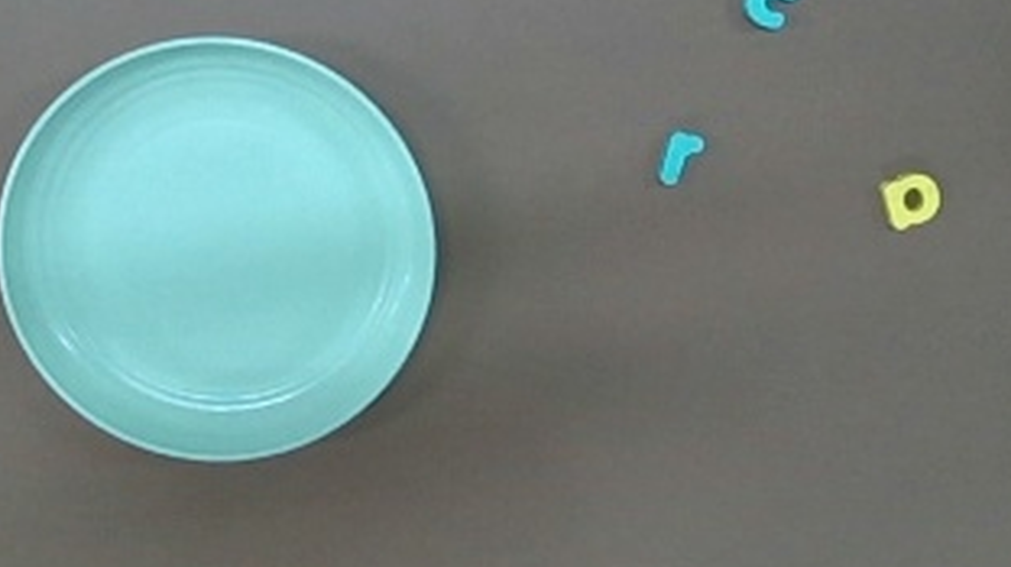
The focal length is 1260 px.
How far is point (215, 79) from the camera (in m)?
0.569
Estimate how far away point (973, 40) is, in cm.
58.8
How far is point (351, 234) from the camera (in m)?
0.588
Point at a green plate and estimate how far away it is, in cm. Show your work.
Pixel: (218, 228)
Edge pixels: (217, 40), (217, 458)
Apparent span = 458 - 40 = 418 px
True span: about 19.5 cm
Distance = focal length * true span / apparent span = 1260 * 19.5 / 418 = 58.8 cm
